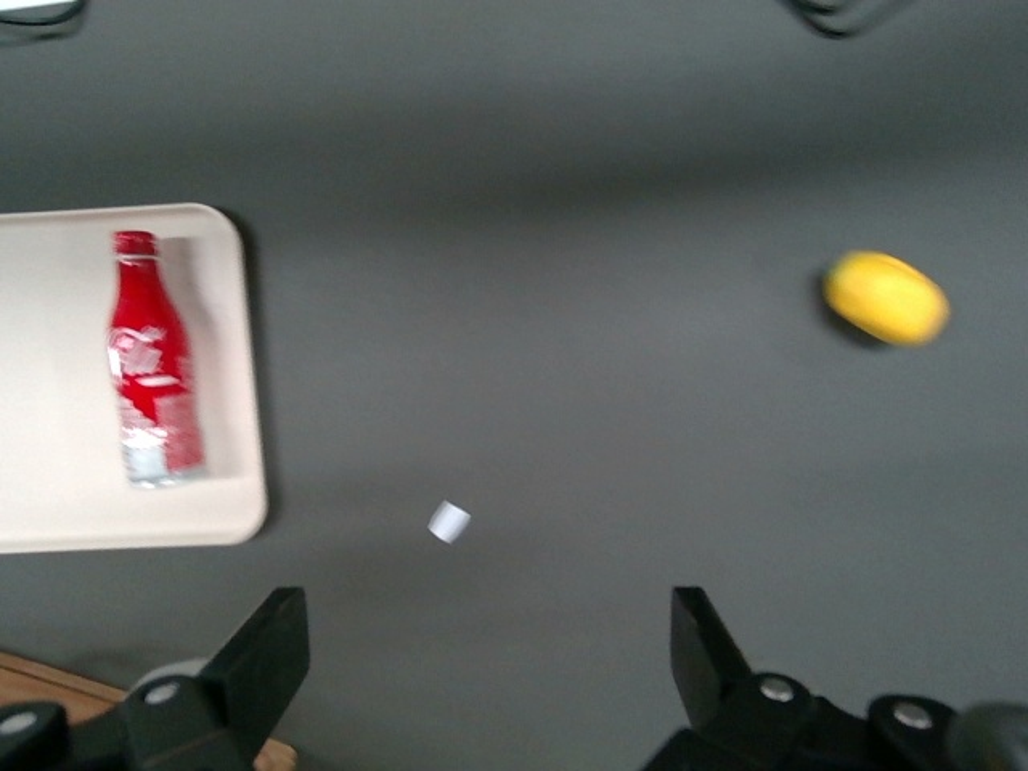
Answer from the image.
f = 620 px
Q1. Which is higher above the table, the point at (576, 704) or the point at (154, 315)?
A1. The point at (154, 315)

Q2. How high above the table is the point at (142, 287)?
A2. 3.1 cm

